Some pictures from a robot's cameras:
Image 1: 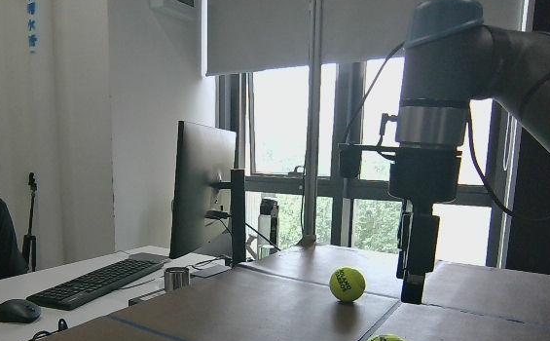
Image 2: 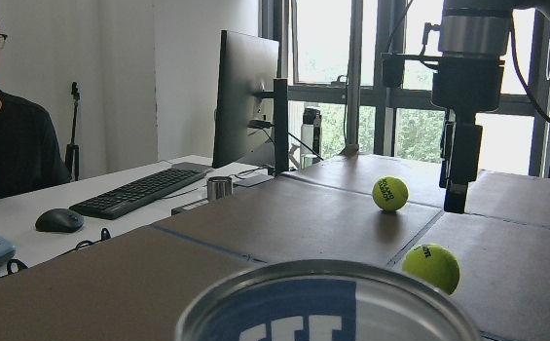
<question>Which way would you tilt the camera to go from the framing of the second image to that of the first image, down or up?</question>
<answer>Up</answer>
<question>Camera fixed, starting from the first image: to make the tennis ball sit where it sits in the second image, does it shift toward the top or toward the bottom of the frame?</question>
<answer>Toward the top</answer>
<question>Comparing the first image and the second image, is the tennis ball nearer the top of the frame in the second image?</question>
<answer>Yes</answer>
